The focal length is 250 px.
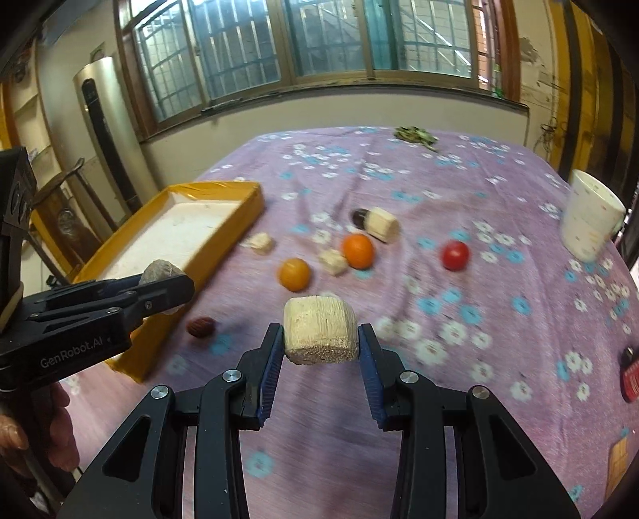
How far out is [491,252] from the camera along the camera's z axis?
23.2 centimetres

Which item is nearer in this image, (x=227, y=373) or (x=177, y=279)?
(x=227, y=373)

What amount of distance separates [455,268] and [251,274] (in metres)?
0.21

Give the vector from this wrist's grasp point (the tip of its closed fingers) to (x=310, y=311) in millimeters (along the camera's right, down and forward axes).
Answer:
(-4, -16, -17)

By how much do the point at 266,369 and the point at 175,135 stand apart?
1966 millimetres

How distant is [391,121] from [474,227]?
1105 millimetres

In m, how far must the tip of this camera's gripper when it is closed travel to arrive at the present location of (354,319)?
0.02

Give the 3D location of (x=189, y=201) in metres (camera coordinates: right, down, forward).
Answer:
(-0.244, -0.126, 0.413)

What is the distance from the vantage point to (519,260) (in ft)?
0.70

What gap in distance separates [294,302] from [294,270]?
10.6 centimetres

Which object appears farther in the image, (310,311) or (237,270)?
(237,270)

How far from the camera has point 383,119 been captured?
1095mm

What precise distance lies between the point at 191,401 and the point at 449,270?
240mm

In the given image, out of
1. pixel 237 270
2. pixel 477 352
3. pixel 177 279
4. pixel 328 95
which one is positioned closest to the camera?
pixel 177 279

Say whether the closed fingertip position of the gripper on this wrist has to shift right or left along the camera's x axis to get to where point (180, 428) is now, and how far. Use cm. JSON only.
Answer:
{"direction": "left", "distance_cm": 4.8}

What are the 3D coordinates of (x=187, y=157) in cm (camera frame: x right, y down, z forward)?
(-98.0, -82.5, 153.1)

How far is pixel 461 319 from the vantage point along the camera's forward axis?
7.25 inches

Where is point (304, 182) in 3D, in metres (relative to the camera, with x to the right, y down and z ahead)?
(-0.022, -0.143, 0.401)

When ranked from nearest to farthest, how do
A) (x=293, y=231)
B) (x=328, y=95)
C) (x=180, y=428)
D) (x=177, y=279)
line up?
(x=180, y=428) → (x=177, y=279) → (x=293, y=231) → (x=328, y=95)

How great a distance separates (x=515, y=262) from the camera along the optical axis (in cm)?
21.3

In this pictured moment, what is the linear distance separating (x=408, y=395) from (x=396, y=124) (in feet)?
4.42

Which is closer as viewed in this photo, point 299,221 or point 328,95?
point 299,221

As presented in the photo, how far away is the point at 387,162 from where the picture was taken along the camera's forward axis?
0.43 metres

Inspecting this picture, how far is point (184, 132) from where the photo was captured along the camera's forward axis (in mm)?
1385

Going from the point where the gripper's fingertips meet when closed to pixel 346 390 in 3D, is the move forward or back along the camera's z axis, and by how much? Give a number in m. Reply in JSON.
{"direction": "forward", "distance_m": 0.032}

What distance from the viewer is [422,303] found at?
203mm

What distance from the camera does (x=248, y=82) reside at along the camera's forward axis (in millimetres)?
1275
